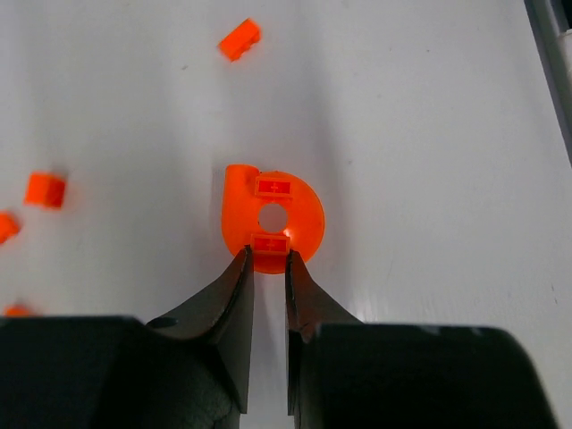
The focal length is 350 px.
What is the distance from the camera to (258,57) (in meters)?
0.20

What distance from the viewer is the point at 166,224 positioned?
182mm

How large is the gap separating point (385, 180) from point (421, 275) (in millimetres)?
56

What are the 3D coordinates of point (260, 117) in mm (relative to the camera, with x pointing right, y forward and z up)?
(-13, 195, 55)

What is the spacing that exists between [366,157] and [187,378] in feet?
0.55

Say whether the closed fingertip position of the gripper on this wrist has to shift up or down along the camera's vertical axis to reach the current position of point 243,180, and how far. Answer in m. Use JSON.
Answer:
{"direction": "up", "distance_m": 0.033}

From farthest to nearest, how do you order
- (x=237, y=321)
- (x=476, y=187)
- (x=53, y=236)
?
(x=476, y=187)
(x=53, y=236)
(x=237, y=321)

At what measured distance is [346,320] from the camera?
0.08m

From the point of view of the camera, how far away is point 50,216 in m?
0.18

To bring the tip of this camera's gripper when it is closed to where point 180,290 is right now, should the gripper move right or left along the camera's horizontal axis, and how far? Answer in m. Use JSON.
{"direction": "left", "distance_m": 0.047}

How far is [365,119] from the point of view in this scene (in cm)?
20.0

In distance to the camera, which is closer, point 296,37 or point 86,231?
point 86,231

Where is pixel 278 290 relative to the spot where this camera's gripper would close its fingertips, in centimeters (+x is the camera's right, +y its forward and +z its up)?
(0.3, 3.3, -2.1)

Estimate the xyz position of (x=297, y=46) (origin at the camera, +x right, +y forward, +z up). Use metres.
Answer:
(0.007, 0.203, 0.099)

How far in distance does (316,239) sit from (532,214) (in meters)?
0.14

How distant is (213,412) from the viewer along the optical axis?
0.07 m

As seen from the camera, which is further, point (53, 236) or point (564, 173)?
point (564, 173)

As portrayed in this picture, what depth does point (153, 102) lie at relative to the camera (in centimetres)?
19.0

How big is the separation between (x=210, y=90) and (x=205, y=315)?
148 mm

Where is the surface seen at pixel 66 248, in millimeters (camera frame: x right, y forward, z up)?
(-110, 175, -16)

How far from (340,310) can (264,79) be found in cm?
15.3

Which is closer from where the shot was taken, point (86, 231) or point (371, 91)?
point (86, 231)

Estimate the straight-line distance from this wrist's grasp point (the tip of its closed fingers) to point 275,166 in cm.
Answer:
6.2

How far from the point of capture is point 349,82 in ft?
0.67

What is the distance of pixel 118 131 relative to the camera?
18.6 centimetres

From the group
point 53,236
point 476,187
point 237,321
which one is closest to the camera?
point 237,321

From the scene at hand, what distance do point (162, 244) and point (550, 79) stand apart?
252 mm
